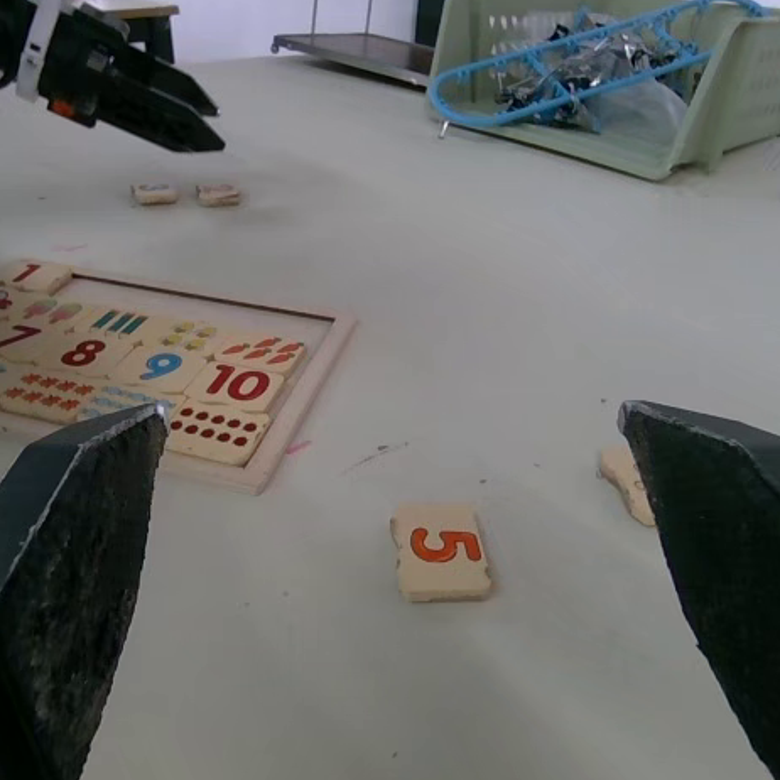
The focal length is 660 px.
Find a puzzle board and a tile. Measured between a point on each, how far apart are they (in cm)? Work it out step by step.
Puzzle board: pixel (44, 345), depth ≈ 29.5 cm
Tile: pixel (438, 537), depth ≈ 20.7 cm
Offset in the image plane ≈ 17.4 cm
Depth offset = 29.5 − 20.7 = 8.8 cm
Total distance = √(offset in the image plane² + depth offset²) = √(17.4² + 8.8²) = 19.5 cm
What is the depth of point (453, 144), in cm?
56.9
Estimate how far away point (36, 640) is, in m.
0.06
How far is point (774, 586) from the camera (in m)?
0.07
